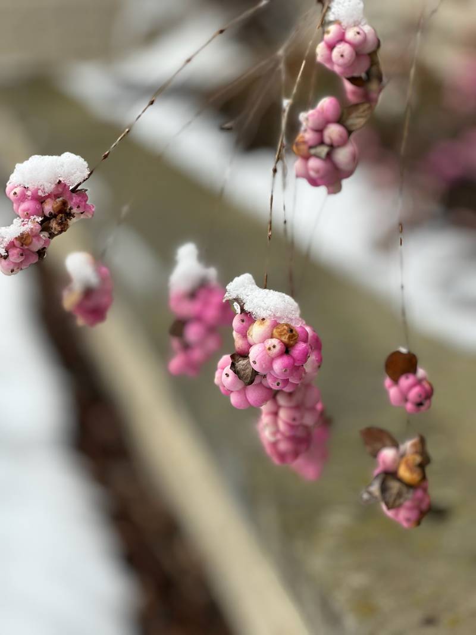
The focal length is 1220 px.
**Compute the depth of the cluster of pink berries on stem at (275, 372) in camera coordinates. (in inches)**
roughly 12.8 inches

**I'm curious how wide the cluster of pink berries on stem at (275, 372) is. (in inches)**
roughly 1.1 inches

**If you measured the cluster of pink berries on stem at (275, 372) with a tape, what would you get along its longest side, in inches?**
roughly 2.3 inches

